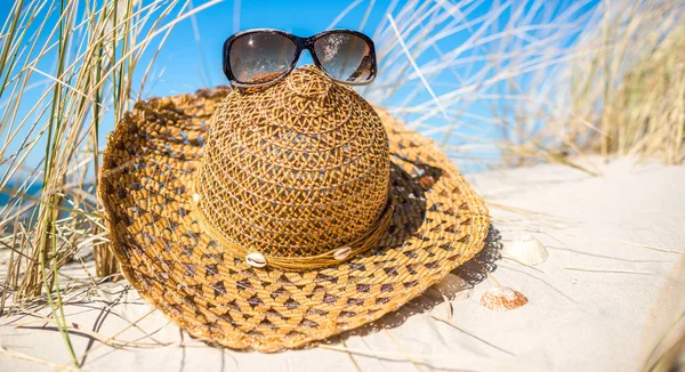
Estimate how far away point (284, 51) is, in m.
0.610
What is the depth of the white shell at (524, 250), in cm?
67.2
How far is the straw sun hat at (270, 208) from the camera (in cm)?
58.6
